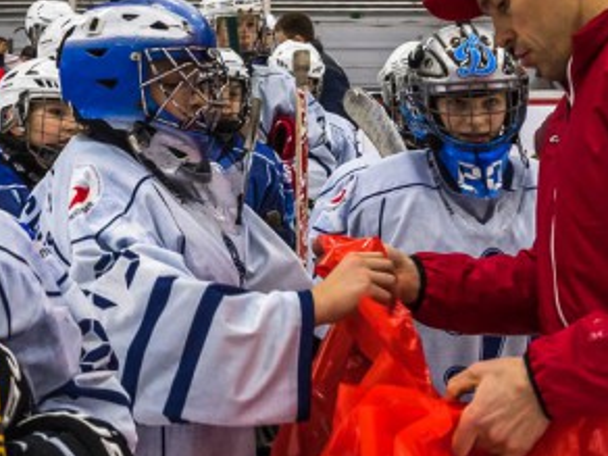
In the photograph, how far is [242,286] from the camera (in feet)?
5.98

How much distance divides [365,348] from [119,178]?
46 cm

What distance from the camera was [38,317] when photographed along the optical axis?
1236mm

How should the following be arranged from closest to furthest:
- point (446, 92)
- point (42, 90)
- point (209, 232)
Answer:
1. point (209, 232)
2. point (446, 92)
3. point (42, 90)

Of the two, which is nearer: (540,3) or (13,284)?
(13,284)

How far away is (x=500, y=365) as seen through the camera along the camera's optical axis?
1372 mm

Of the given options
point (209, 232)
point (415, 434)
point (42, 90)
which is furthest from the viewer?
point (42, 90)

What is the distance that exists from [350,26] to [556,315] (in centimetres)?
1247

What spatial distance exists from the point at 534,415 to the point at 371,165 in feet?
4.36

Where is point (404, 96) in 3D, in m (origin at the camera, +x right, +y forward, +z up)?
(0.24, 2.70, 0.32)

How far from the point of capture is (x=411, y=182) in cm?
248

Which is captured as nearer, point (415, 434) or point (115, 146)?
point (415, 434)

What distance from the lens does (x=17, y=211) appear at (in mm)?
3175

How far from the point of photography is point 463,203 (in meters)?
2.48

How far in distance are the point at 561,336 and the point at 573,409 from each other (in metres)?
0.09

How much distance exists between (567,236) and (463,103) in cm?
102

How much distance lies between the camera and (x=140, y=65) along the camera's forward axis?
176 centimetres

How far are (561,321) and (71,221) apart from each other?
716 millimetres

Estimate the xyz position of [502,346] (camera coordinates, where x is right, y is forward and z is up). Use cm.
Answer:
(43, 243, -25)

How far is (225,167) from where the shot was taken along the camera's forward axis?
1.88 metres

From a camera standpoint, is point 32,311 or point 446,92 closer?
point 32,311

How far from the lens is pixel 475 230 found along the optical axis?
8.05ft

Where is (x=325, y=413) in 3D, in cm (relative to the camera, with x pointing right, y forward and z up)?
(3, 178, -29)
